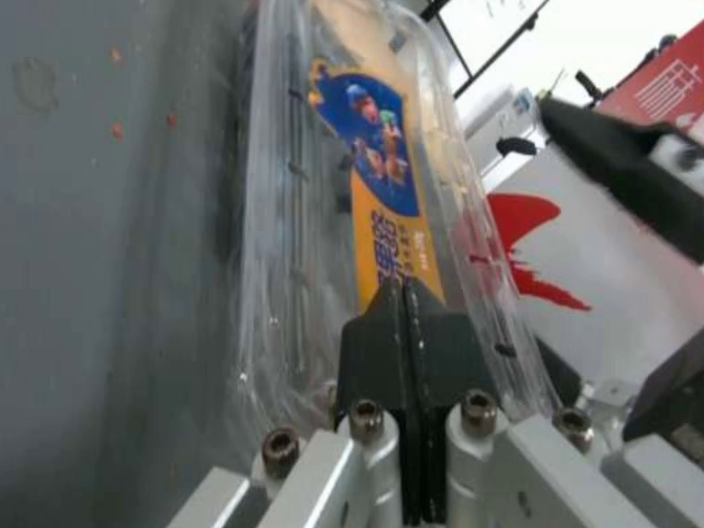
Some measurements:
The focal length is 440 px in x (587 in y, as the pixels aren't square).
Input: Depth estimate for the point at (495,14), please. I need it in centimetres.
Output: Maybe 250.3 cm.
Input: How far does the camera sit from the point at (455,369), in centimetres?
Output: Depth: 11.2 cm.
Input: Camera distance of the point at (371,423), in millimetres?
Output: It's 96 mm away.
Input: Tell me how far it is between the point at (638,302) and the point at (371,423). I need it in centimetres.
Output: Close to 29.7 cm.
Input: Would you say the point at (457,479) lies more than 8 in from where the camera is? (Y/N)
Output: N
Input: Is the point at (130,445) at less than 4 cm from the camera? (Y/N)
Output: N
